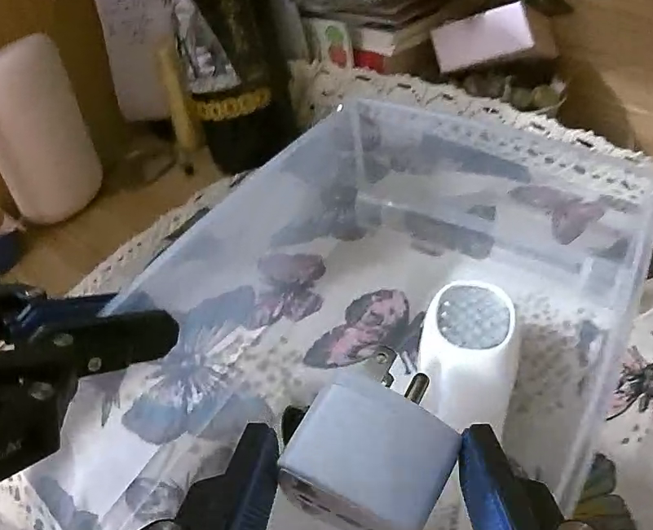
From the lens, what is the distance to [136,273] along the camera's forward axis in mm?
295

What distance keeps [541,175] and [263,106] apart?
205 mm

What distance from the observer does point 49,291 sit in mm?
319

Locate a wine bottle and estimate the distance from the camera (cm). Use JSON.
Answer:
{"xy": [222, 21], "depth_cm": 29.8}

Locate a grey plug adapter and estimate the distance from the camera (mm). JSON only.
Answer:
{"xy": [371, 469], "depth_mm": 100}

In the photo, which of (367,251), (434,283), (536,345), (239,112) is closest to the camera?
(536,345)

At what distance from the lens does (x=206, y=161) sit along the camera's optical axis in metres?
0.409

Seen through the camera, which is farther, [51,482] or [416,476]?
[51,482]

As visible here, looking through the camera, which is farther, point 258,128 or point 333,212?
point 258,128

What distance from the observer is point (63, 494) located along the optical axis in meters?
0.189

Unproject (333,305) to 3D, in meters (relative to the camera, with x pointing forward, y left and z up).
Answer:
(0.249, -0.004, -0.020)

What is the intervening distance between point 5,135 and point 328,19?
0.257 meters

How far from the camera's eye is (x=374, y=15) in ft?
1.011

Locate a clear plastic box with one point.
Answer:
(500,135)

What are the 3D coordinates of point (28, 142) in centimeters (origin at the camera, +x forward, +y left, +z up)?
(33.5, 23.2, 10.0)

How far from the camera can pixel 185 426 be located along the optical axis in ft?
0.689

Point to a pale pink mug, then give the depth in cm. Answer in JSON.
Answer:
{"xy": [28, 135], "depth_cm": 33.1}

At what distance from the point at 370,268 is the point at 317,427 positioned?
16.4 cm

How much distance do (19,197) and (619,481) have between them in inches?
17.49

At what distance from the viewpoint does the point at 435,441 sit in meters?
0.103

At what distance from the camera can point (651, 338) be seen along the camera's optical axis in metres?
0.204
